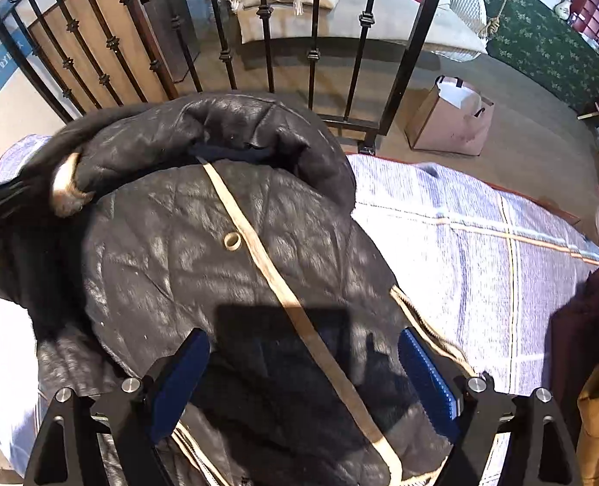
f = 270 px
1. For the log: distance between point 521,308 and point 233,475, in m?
Around 0.320 m
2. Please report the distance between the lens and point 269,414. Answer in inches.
Around 5.4 in
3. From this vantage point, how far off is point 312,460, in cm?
Around 12.7 cm
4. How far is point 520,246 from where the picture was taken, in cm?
Around 23.0 cm
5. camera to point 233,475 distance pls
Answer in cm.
Around 14.0 cm
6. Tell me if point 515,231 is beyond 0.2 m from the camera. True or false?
True
